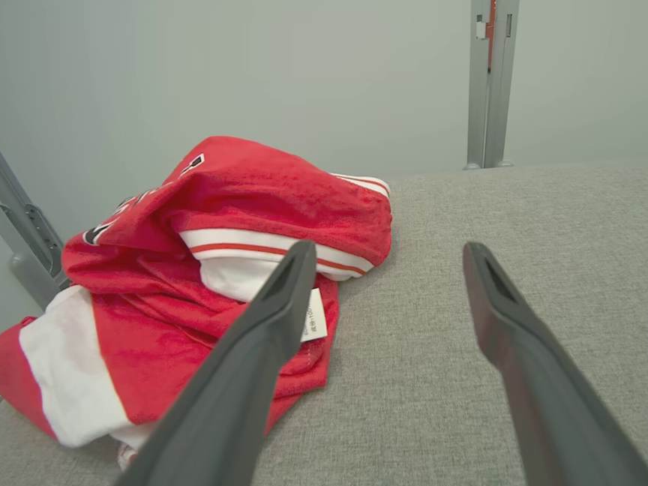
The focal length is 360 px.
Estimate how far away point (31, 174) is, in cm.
79.4
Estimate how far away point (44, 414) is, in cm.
17.0
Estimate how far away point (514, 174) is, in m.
0.410
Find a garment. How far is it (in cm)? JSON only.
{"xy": [197, 274], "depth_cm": 22.6}
